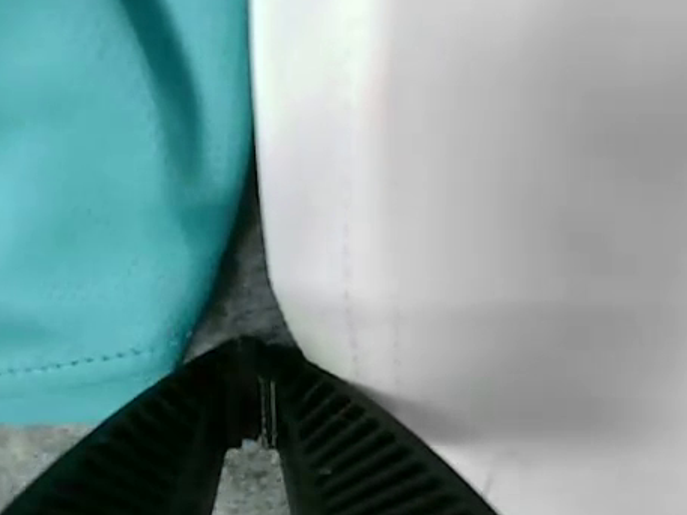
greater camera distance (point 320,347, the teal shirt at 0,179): point 320,347
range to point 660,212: 4.6 inches
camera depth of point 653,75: 4.2 inches
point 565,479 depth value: 5.4 inches
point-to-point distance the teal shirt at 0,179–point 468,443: 3.7 inches
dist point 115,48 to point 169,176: 0.8 inches
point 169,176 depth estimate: 3.8 inches
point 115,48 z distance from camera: 3.4 inches
